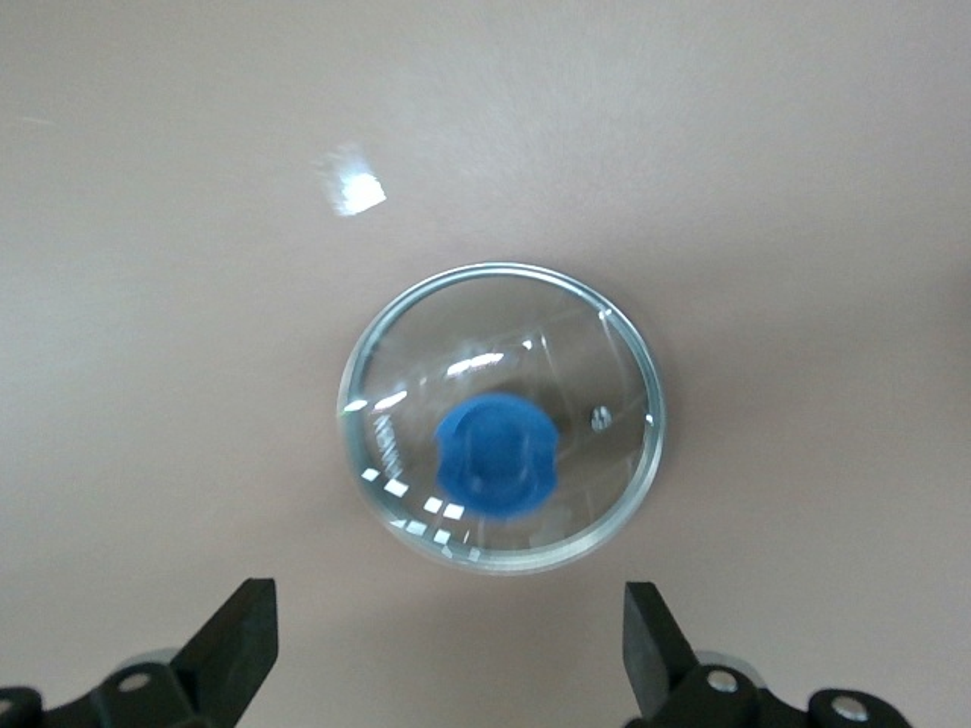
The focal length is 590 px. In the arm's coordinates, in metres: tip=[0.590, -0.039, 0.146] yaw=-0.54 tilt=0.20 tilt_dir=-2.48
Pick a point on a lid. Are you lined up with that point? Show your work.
Lid: at (501, 405)
Going straight down, the gripper lands at: (485, 440)
Offset right in the image ~ 0.007 m
Offset up in the image ~ 0.015 m
Image right, in the arm's axes = (cos(yaw), sin(yaw)) = (cos(-0.54), sin(-0.54)) = (0.858, -0.514)
Image up, in the arm's axes = (-sin(yaw), cos(yaw)) = (0.514, 0.858)
Move = offset right * image right + offset up * image up = 0.007 * (0.858, -0.514) + 0.015 * (0.514, 0.858) = (0.014, 0.009) m
Target = tip + move = (0.590, -0.039) + (0.014, 0.009) = (0.604, -0.030) m
Distance to move = sqrt(0.014**2 + 0.009**2) = 0.017 m
Lined up (within 0.02 m)? 0.017 < 0.02, so yes
